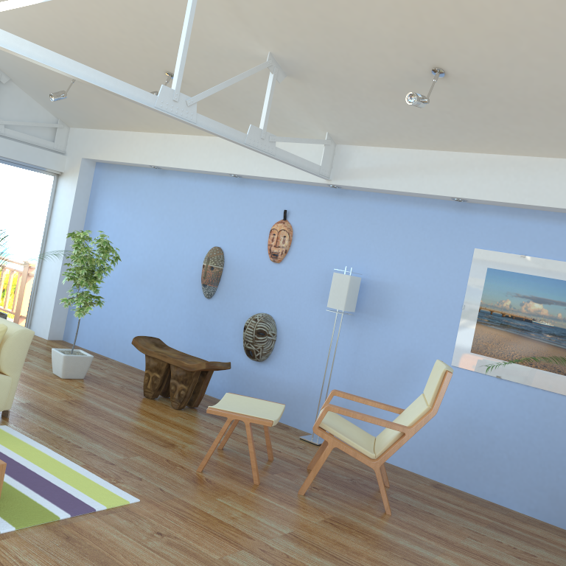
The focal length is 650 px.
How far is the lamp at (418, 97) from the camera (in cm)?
424.6
